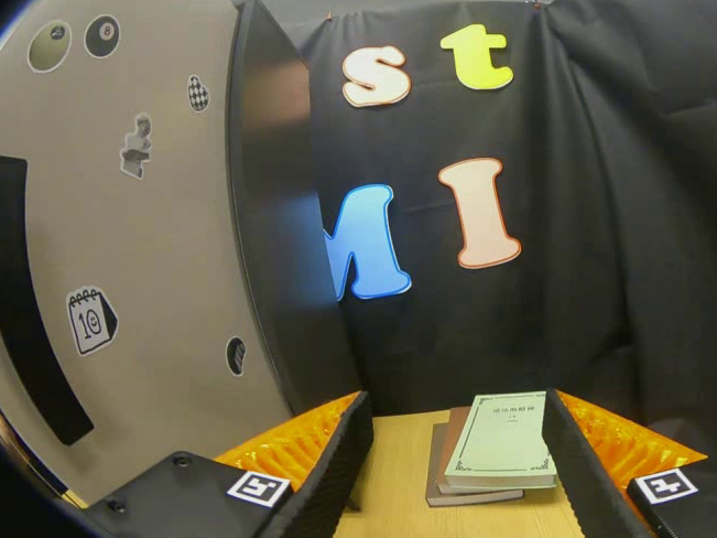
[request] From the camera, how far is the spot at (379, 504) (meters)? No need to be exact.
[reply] 0.48
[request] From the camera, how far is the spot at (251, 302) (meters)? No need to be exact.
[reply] 0.39
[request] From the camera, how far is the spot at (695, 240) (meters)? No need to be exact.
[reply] 0.42
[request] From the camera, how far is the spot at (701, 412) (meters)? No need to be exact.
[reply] 0.40
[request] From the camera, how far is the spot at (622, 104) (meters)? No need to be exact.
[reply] 0.52
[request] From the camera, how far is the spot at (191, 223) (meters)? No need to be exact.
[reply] 0.31
